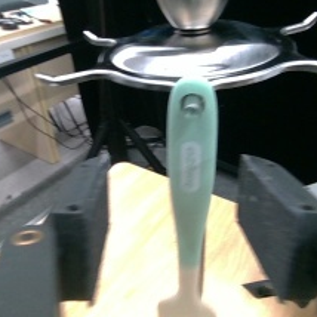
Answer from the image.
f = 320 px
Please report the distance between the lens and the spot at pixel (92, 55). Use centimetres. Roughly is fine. Around 160 cm.
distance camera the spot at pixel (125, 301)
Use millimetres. It's 466 mm away.
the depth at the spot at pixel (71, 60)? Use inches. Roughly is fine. About 71 in from the camera.
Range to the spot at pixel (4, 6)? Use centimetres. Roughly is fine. Somewhere near 196 cm.
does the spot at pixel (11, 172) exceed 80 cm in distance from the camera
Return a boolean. true
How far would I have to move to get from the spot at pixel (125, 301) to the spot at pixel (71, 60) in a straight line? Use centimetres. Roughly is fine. Best guess: 161 cm.
